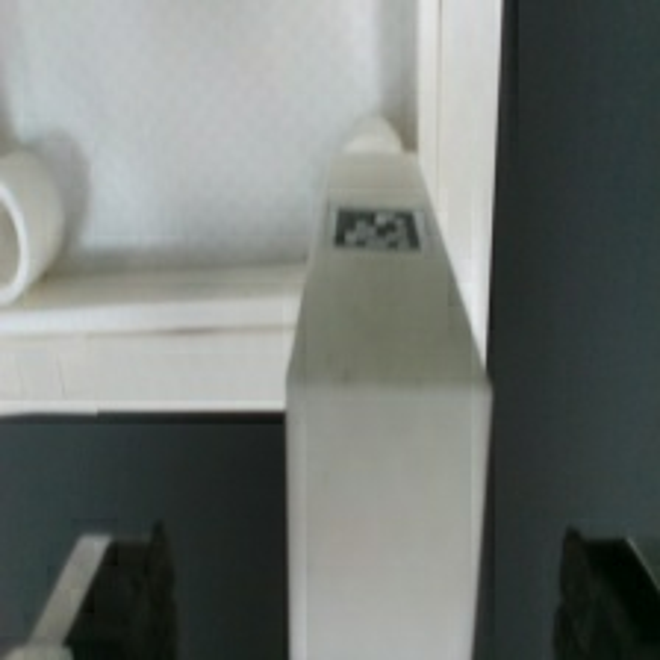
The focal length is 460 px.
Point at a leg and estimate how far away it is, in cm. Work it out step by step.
Position in the image: (384, 384)
Opposite edges: (287, 391), (487, 391)
Size in pixels = 487 - 287 = 200 px
True size ≈ 3.0 cm
Distance = focal length × true size / size in pixels = 460 × 3.0 / 200 = 6.9 cm
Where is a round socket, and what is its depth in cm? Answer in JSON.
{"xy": [30, 222], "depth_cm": 20.6}
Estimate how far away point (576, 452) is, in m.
0.228
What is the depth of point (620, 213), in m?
0.202
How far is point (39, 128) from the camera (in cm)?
21.5
